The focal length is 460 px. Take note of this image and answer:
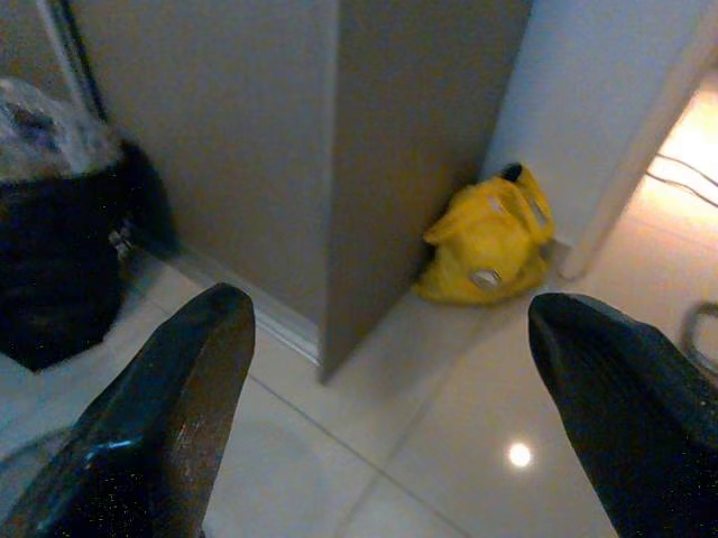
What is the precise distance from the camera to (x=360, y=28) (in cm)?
48.7

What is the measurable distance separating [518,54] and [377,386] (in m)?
0.71

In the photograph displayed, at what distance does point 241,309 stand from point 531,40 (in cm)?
97.9

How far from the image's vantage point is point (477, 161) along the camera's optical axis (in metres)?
1.02

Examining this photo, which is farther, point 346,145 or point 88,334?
point 88,334

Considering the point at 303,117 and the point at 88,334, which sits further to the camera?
the point at 88,334

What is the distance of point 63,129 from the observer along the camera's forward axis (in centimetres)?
79.6

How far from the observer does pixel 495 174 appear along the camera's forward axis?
106.9 cm

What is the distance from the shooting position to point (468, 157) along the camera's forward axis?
37.70 inches

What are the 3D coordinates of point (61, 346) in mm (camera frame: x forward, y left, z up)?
(868, 571, -157)

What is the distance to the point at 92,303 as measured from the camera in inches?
34.67

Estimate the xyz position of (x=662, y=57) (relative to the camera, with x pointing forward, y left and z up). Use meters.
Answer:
(0.792, -0.523, 0.359)

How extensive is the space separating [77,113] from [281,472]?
2.387 ft

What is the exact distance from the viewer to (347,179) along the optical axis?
0.60 meters

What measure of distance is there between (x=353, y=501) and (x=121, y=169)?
73.0 cm

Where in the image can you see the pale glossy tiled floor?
(449, 447)

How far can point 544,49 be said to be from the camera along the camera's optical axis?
0.88 meters

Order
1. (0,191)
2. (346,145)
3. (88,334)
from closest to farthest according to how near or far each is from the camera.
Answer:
(346,145) < (0,191) < (88,334)
